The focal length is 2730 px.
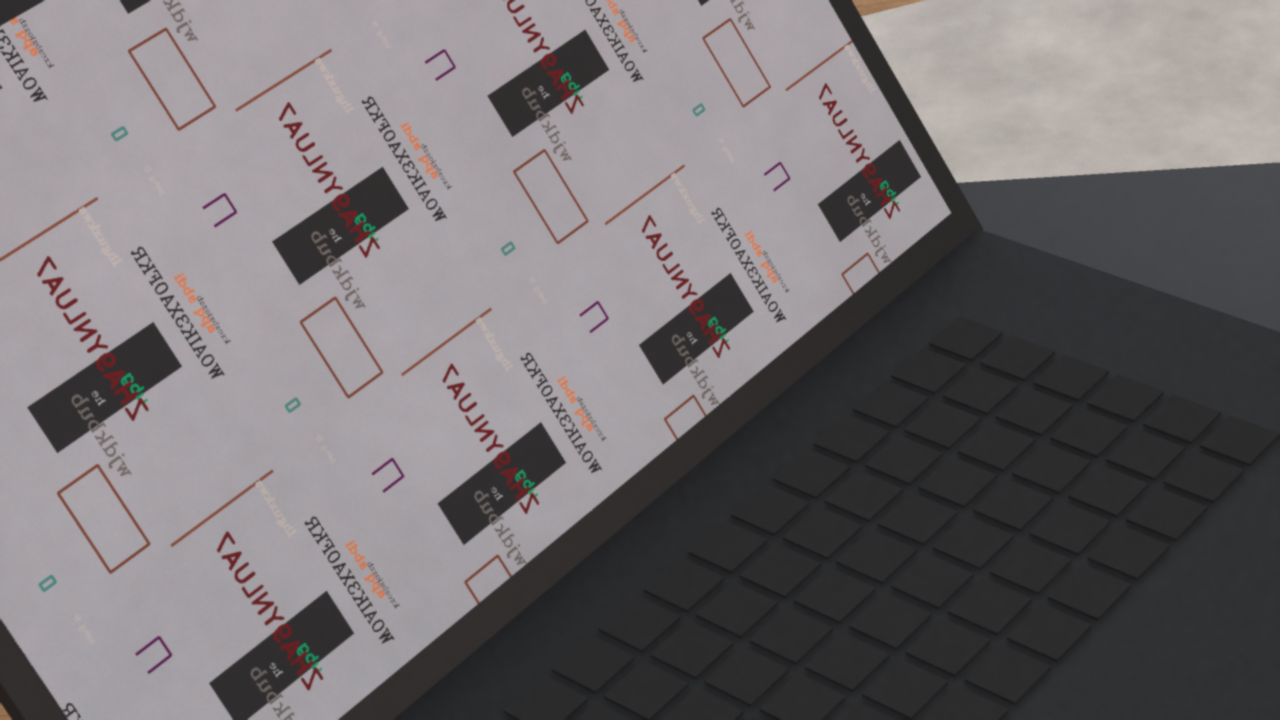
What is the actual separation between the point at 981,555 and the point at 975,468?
3.8 cm

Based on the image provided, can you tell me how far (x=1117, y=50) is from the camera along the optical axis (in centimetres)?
164.8

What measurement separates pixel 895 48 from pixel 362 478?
39.55 inches

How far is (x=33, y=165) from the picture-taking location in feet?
2.28

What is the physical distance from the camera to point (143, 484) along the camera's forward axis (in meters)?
0.70

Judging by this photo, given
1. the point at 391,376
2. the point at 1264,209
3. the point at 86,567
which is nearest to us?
the point at 86,567

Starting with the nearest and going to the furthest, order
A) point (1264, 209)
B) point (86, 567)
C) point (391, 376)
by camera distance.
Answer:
point (86, 567), point (391, 376), point (1264, 209)

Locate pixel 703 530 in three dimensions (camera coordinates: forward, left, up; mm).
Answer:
(773, -18, -48)

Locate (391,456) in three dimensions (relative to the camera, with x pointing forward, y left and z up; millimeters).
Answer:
(740, 67, -26)

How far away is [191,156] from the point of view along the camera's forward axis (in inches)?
28.40

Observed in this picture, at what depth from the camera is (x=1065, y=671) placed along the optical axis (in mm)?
708

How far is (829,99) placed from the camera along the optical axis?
0.85 m

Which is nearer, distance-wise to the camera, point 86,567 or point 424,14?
point 86,567

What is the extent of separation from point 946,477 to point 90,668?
247 millimetres

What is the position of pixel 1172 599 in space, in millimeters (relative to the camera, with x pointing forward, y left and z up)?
(725, -141, -64)

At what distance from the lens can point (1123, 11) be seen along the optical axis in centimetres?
168.5

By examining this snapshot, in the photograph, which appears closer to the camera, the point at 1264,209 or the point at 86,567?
the point at 86,567

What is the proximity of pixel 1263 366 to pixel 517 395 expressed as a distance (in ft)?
0.72

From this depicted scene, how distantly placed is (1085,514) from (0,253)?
30.1 cm

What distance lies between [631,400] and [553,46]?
105 mm

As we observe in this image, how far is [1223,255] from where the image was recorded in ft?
2.84

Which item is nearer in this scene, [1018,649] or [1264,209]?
[1018,649]

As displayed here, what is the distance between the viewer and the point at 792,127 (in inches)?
33.03
